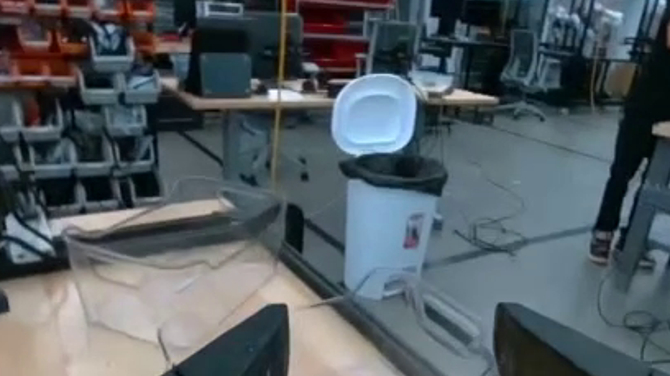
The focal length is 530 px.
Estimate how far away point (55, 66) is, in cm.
206.9
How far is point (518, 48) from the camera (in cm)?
571.8
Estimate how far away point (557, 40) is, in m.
5.692
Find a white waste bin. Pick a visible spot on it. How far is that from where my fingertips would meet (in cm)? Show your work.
Where the fingertips would meet: pixel (391, 323), depth ≈ 10.9 cm
White waste bin: pixel (396, 181), depth ≈ 213.0 cm
Forward = object depth - fingertip depth = 213.0 - 10.9 = 202.1 cm
Right of the fingertips ≈ 21.7 cm
Down from the fingertips ≈ -22.3 cm
Distance = √(forward² + right² + down²) = √(202.1² + 21.7² + (-22.3)²) = 204.5 cm
